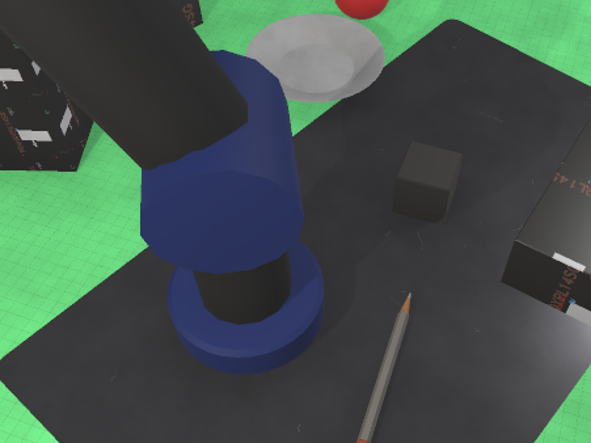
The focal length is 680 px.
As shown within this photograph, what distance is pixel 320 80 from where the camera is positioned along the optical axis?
715 mm

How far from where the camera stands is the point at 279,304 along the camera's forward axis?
504mm

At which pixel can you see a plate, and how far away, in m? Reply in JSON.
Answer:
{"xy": [319, 57], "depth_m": 0.740}

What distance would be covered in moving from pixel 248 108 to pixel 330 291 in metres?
0.21

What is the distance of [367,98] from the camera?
2.299 ft

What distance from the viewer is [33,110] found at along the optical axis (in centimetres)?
59.9

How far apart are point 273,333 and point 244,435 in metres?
0.07

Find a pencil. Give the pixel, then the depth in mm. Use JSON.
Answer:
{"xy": [381, 384], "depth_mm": 491}

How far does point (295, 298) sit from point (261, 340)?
0.04m

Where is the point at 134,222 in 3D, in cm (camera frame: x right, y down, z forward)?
(-14.0, 0.1, 61.4)

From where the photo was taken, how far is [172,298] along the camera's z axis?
1.704ft

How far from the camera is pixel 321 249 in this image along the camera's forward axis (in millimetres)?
583

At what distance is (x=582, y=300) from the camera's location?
505 mm

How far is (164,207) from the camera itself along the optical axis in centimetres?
37.2

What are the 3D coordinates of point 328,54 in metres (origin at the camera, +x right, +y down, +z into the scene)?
(0.036, -0.179, 0.742)
